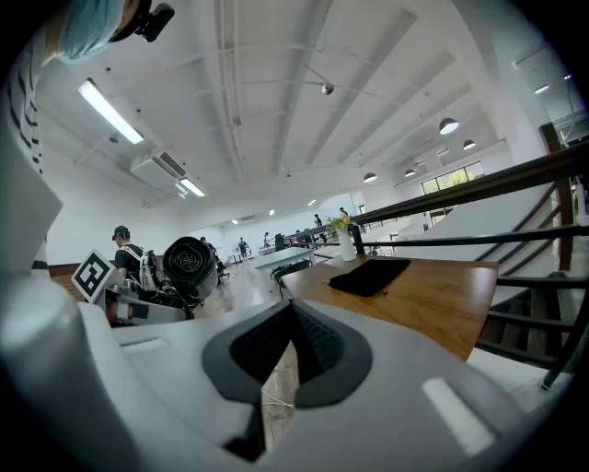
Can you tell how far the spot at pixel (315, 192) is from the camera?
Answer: Roughly 534.4 centimeters.
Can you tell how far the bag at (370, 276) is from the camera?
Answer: Roughly 62.9 centimeters.
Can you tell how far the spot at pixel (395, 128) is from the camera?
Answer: Roughly 338.3 centimeters.
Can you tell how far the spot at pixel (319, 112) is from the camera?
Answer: Roughly 293.9 centimeters.
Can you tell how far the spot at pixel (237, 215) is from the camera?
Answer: Roughly 518.1 centimeters.
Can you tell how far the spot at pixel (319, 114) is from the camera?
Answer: Roughly 300.6 centimeters.
